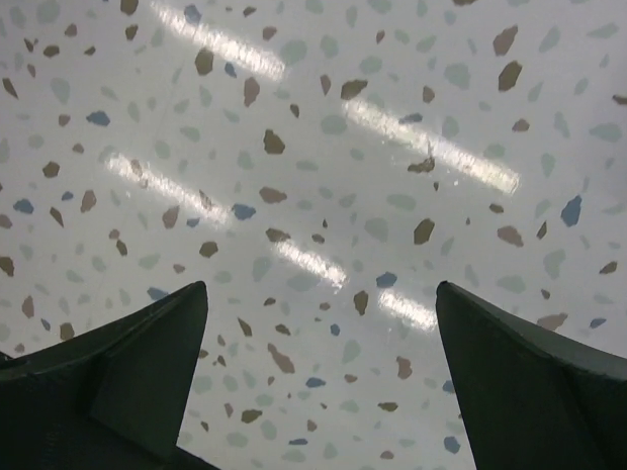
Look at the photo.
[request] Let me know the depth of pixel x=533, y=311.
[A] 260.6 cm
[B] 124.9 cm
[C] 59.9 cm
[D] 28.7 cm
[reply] D
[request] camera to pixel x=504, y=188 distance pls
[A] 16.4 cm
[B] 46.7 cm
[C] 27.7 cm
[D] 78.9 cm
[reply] C
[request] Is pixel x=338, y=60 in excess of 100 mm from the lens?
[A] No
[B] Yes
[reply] B
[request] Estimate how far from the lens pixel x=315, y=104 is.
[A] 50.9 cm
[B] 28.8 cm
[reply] B
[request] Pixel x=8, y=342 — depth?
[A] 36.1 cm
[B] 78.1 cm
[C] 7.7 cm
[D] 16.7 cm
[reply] A
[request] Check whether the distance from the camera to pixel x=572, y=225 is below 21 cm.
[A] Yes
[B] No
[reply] B
